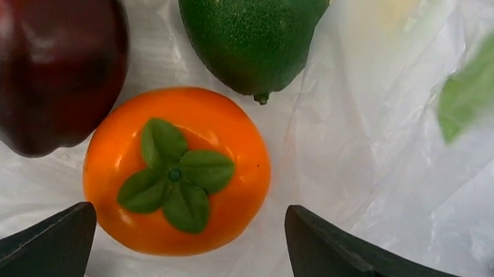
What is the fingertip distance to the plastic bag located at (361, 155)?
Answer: The straight-line distance between the gripper tips and the plastic bag located at (361, 155) is 126 millimeters.
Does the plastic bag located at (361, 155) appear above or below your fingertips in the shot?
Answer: In the shot, the plastic bag located at (361, 155) is above the fingertips.
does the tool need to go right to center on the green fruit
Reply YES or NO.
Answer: YES
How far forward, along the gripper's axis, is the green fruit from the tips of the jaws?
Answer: Ignoring sideways offset, the green fruit is ahead of the fingertips along the gripper's pointing direction by 55 millimeters.
